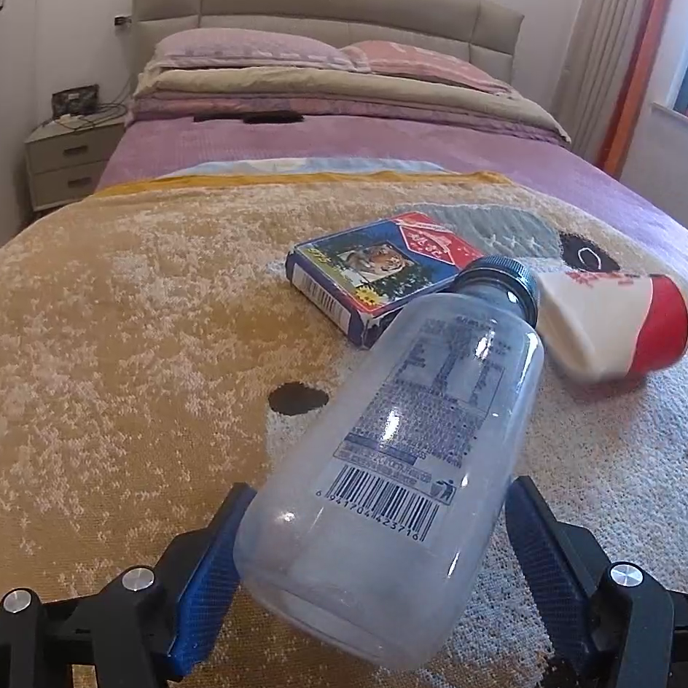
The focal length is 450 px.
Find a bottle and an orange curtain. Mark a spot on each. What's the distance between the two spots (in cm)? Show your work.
Bottle: pixel (407, 434), depth ≈ 10.4 cm
Orange curtain: pixel (654, 39), depth ≈ 152.7 cm
Offset in the image plane ≈ 225.8 cm
Depth offset = 152.7 - 10.4 = 142.3 cm
Distance = √(offset in the image plane² + depth offset²) = √(225.8² + 142.3²) = 266.9 cm
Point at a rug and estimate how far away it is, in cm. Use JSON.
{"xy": [58, 404], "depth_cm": 13.5}
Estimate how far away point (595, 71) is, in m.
1.892
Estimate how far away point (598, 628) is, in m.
0.062
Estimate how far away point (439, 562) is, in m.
0.087
